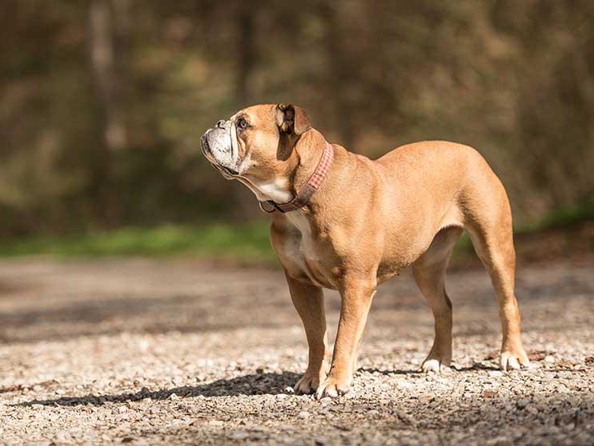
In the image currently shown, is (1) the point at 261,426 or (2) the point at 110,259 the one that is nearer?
(1) the point at 261,426

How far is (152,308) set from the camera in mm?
23016

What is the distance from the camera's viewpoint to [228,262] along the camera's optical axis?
37344 millimetres

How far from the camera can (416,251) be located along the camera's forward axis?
35.1ft

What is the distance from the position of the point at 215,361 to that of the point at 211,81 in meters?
45.3

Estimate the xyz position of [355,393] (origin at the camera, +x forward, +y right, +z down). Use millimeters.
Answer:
(9945, 320, 923)

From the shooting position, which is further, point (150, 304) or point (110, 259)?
point (110, 259)

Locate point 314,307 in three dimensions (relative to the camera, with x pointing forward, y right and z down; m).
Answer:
(10.48, 0.10, 0.49)

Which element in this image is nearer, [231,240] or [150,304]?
[150,304]

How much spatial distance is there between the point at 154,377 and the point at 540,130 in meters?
20.8

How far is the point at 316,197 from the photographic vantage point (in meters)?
9.77

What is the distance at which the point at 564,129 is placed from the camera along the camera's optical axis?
105 feet

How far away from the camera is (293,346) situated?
15016mm

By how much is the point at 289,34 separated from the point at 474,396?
4582 cm

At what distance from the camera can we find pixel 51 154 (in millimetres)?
62252

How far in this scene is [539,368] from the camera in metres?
11.0

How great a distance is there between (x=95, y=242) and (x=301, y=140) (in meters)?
39.3

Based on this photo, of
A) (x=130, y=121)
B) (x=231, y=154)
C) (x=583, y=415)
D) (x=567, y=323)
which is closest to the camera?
(x=583, y=415)

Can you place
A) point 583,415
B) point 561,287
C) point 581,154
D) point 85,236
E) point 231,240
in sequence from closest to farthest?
point 583,415, point 561,287, point 581,154, point 231,240, point 85,236

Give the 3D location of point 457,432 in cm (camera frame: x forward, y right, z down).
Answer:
(793, 70, 91)

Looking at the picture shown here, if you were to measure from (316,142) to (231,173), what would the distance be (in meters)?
0.54

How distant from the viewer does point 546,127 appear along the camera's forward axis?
32.3 m

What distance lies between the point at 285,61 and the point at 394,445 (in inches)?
1949
